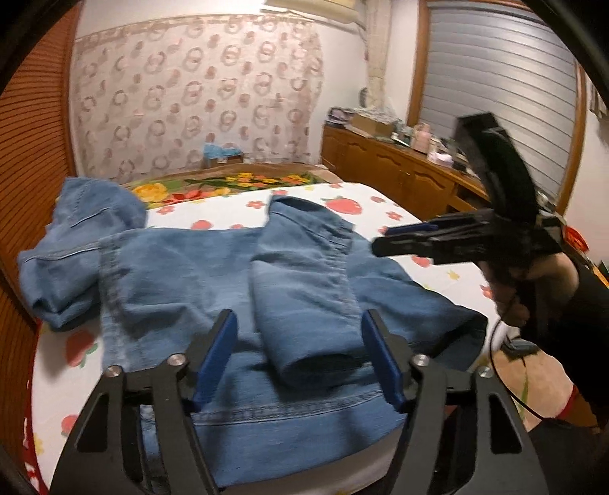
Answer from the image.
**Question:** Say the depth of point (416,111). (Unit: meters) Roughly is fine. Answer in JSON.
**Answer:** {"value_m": 1.58}

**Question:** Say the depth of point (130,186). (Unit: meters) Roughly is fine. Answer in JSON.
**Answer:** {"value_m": 1.08}

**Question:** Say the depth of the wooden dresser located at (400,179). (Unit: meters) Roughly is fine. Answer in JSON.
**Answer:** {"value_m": 1.50}

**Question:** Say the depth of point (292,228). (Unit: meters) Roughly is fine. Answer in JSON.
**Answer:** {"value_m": 0.27}

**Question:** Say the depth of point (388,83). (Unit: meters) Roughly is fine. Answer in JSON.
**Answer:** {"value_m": 1.68}

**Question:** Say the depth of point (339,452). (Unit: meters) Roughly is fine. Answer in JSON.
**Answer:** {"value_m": 0.11}

